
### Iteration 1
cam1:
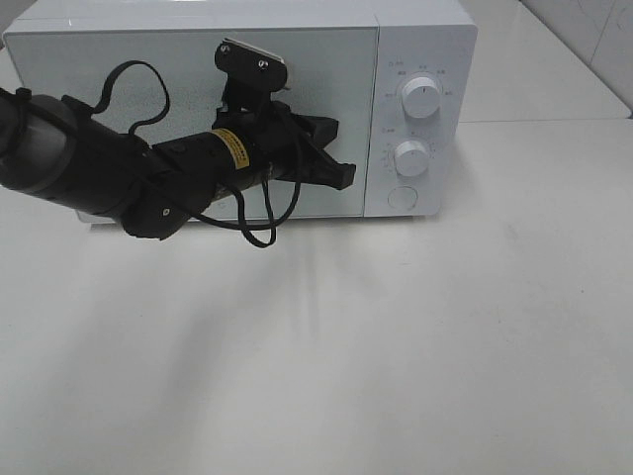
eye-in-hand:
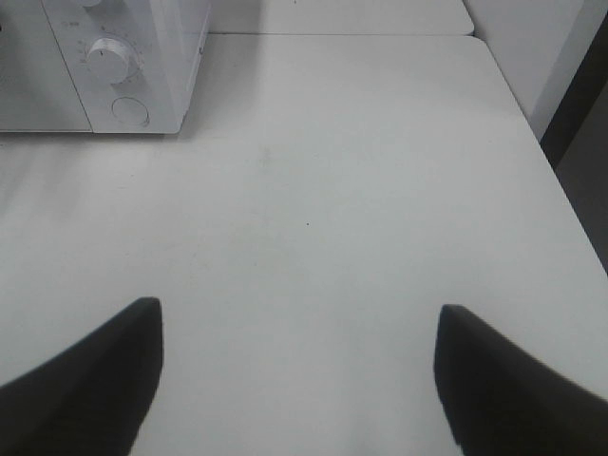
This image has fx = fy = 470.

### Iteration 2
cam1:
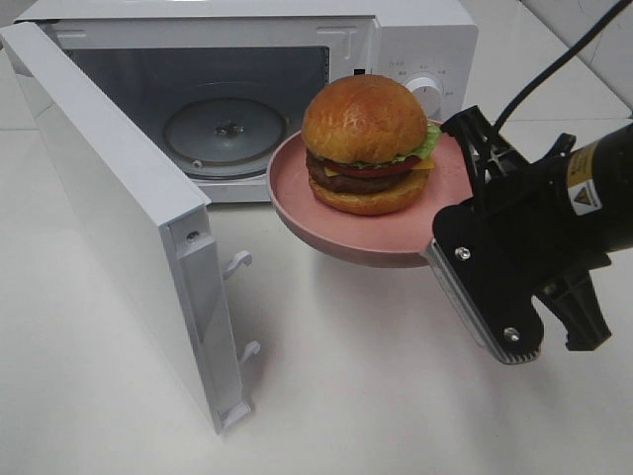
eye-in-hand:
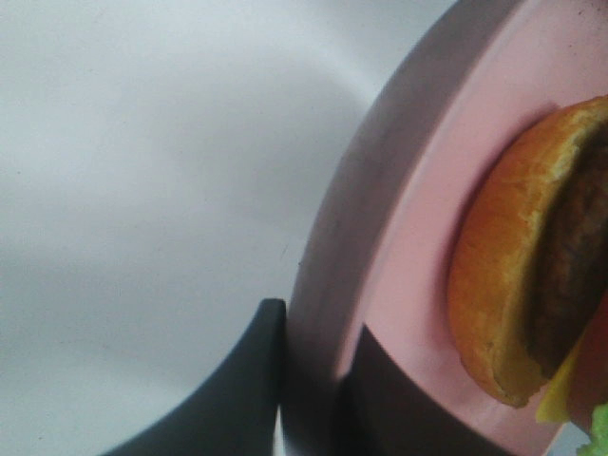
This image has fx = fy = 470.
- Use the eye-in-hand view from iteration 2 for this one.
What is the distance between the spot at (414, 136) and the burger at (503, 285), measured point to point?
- About 0.069 meters.
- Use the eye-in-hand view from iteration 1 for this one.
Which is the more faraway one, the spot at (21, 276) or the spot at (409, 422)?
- The spot at (21, 276).
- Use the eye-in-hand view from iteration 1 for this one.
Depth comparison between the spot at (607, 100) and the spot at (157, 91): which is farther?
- The spot at (607, 100).
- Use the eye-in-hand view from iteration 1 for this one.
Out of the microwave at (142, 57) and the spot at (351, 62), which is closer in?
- The microwave at (142, 57).
